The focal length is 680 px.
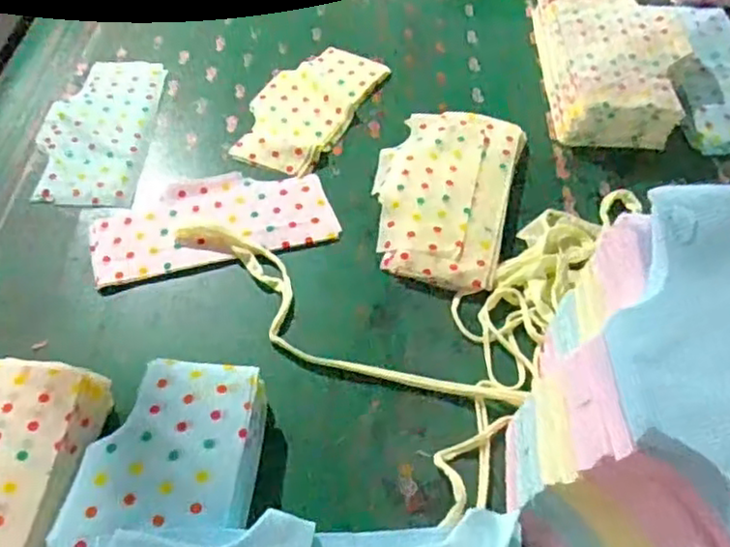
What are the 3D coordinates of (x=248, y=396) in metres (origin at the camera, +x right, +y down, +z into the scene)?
(-0.110, 0.116, 0.631)

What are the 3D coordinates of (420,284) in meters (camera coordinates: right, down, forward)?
(0.062, 0.013, 0.768)

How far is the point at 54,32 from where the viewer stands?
110.5cm

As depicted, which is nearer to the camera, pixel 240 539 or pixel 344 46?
pixel 240 539

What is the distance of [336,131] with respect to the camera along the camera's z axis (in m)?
0.941

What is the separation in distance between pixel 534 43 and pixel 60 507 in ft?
3.076

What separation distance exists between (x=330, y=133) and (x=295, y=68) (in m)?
0.160

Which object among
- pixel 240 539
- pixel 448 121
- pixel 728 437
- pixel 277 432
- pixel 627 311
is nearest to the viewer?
pixel 728 437

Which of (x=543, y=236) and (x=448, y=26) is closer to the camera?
(x=543, y=236)

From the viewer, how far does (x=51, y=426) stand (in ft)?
1.938

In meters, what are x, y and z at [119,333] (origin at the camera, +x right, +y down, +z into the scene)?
(-0.271, 0.067, 0.732)

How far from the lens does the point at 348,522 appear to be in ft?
2.017

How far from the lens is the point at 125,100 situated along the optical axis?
97.4cm

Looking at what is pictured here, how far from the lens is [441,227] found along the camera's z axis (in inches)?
31.56

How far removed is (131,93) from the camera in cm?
98.6

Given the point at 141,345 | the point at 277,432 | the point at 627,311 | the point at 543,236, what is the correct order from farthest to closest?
the point at 543,236
the point at 141,345
the point at 277,432
the point at 627,311

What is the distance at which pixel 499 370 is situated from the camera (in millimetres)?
707

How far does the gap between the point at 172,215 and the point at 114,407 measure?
0.866 ft

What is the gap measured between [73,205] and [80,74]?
0.294 metres

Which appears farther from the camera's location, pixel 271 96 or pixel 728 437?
pixel 271 96

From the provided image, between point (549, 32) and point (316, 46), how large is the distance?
35.7 centimetres

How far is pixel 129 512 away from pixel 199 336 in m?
0.221

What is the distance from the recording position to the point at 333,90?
99.3cm
